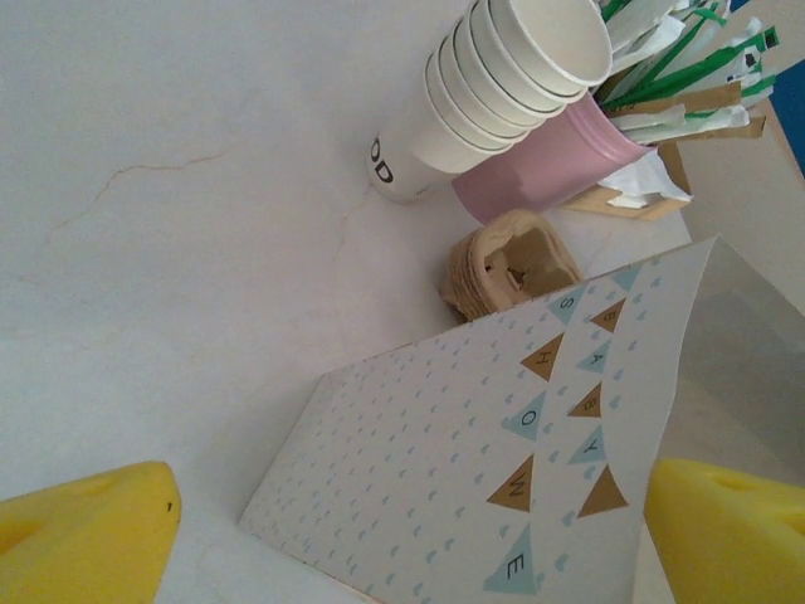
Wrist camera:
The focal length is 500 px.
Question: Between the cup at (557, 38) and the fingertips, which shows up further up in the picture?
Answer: The cup at (557, 38).

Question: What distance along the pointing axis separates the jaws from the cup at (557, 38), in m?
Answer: ~0.250 metres.

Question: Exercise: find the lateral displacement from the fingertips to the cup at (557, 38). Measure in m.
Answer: 0.085 metres right.

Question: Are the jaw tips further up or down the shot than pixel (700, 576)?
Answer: Up.

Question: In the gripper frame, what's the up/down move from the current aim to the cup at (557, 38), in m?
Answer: 0.086 metres up.

